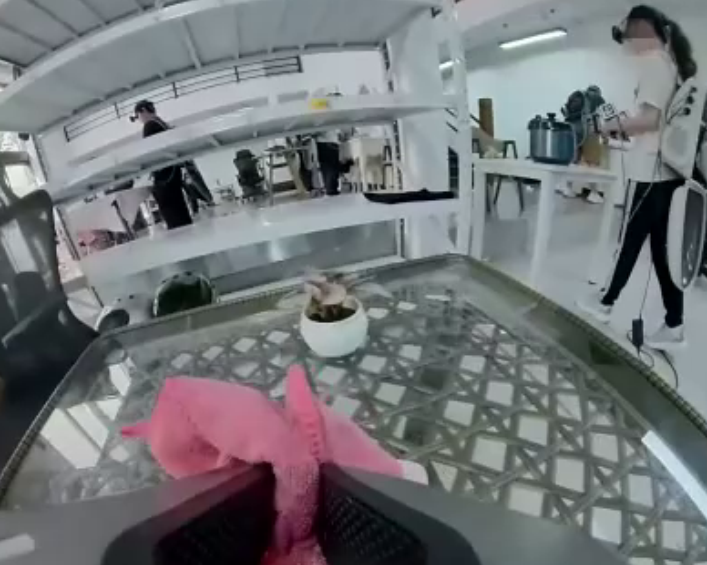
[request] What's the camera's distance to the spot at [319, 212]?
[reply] The spot at [319, 212] sits about 1.147 metres away.
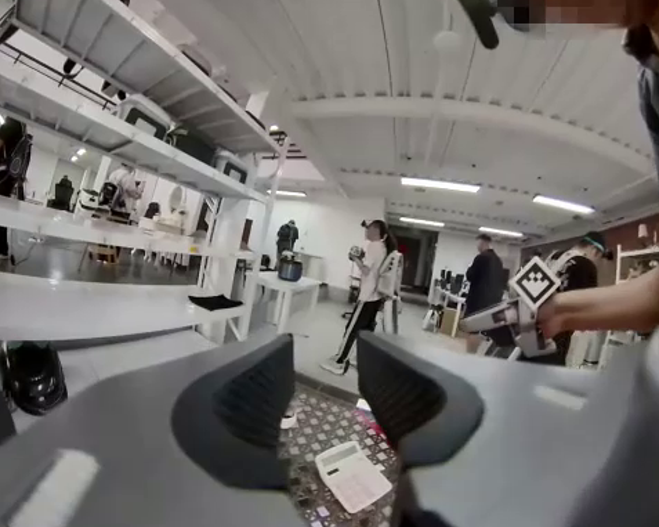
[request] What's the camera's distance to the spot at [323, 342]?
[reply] The spot at [323, 342] sits about 2.671 metres away.
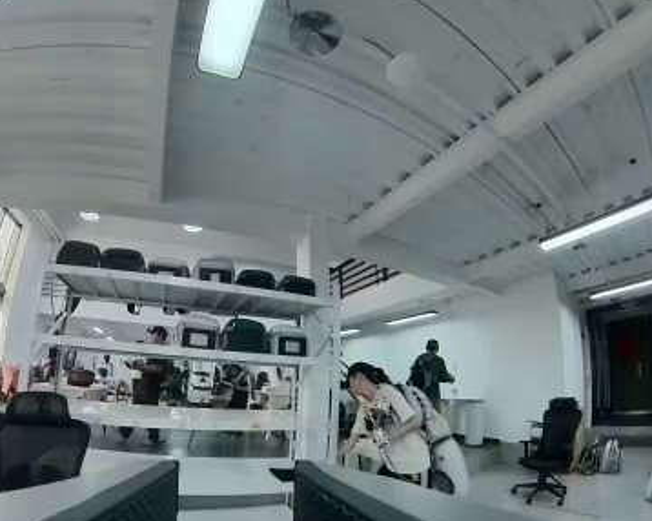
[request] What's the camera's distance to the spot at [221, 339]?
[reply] The spot at [221, 339] sits about 1.696 metres away.
